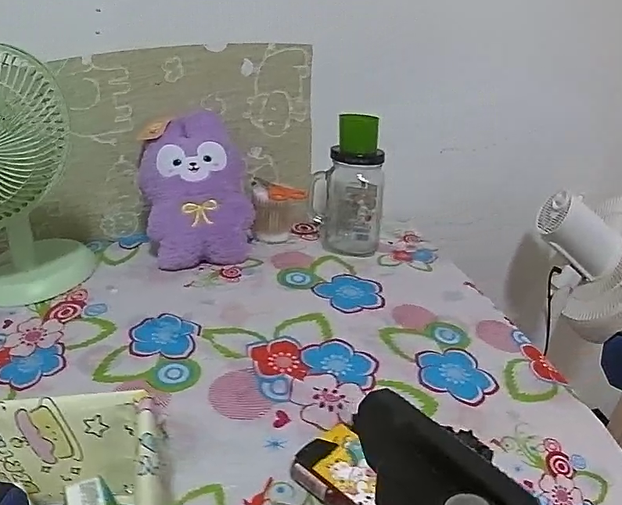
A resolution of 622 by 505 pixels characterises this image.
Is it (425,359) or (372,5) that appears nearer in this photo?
(425,359)

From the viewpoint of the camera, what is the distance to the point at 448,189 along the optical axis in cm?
83.5

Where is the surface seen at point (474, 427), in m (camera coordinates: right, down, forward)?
(0.141, 0.137, 0.367)

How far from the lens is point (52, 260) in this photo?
22.23 inches

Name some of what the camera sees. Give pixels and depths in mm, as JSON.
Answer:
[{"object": "fabric box", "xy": [90, 431], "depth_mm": 234}]

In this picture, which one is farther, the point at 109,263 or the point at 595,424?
the point at 109,263

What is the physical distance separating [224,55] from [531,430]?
0.600 metres

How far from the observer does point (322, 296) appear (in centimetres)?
55.1

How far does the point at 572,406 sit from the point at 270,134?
21.36 inches

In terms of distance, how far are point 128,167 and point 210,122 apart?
0.139 meters

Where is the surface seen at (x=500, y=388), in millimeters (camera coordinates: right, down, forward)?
(182, 117, 417)

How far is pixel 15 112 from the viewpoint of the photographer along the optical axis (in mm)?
405

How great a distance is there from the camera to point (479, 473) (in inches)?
2.79

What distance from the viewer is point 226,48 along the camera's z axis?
647 mm

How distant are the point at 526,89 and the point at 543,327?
0.488 metres

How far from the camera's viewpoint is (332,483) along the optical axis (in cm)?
28.1

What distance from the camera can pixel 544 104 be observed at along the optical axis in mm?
820

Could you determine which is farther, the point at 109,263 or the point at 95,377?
the point at 109,263
